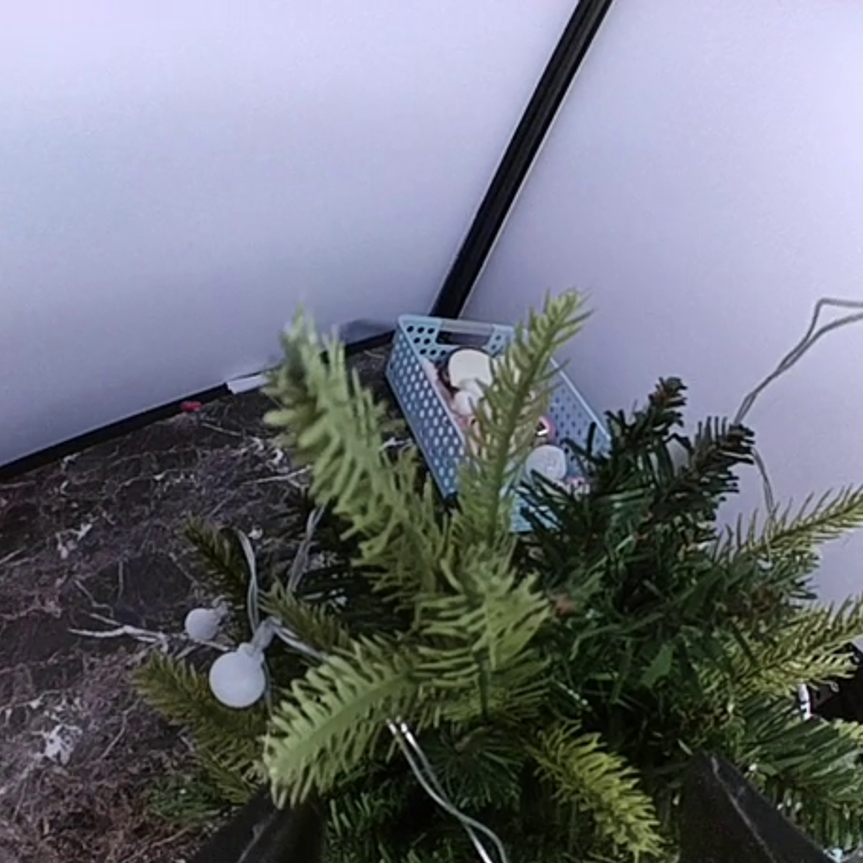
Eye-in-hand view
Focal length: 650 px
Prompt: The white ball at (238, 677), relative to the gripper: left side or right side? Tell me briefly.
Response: The white ball at (238, 677)? left.

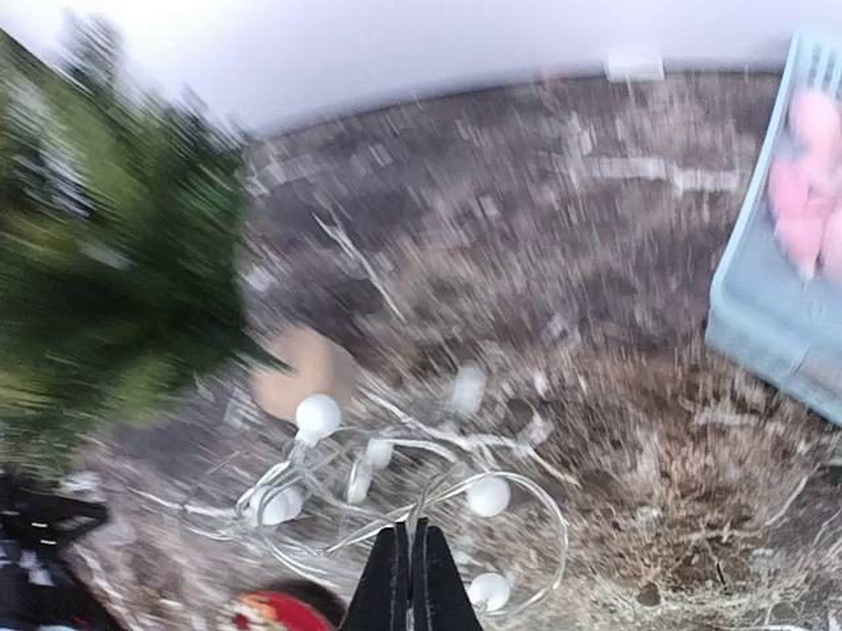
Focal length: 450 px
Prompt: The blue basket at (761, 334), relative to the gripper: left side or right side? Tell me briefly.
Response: The blue basket? right.

